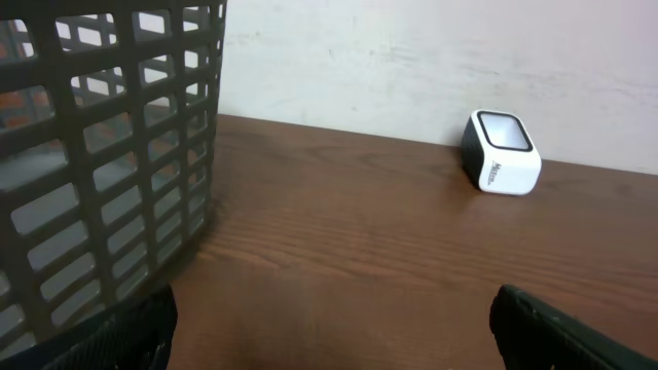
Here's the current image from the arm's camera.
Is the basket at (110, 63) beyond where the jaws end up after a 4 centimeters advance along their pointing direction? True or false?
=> true
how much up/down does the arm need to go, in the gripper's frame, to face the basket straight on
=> up 5.6 centimeters
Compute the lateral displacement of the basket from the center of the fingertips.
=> left 9.8 centimeters
